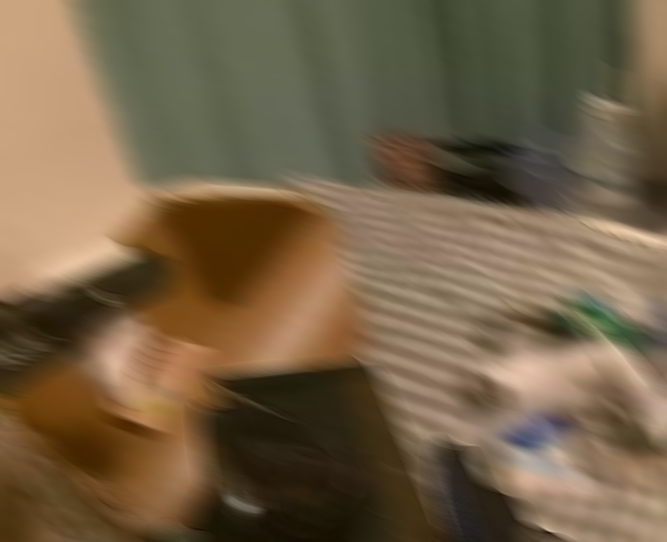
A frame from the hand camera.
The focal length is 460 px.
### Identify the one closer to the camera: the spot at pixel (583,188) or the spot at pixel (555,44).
the spot at pixel (583,188)

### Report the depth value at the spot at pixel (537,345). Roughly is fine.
38 centimeters

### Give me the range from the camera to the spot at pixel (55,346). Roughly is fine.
11 centimeters

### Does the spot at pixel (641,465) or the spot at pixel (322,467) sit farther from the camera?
the spot at pixel (641,465)

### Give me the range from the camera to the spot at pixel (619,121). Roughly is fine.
125 centimeters

